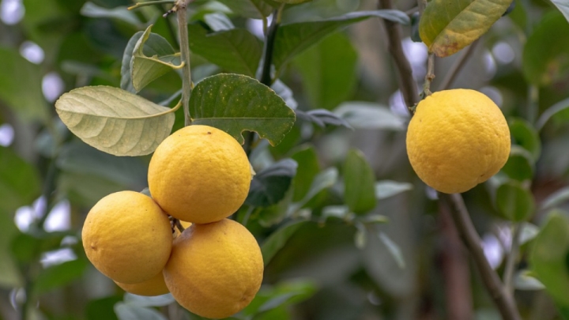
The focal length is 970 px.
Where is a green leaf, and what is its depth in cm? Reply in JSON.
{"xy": [318, 31], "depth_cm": 77.3}
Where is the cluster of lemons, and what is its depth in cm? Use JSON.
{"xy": [194, 252], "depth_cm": 62.4}
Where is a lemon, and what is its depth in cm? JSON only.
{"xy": [457, 140], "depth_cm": 63.0}
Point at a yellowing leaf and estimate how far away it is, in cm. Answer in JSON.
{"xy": [115, 119], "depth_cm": 65.5}
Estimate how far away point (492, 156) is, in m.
0.64
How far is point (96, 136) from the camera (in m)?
0.65
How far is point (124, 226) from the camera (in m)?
0.61
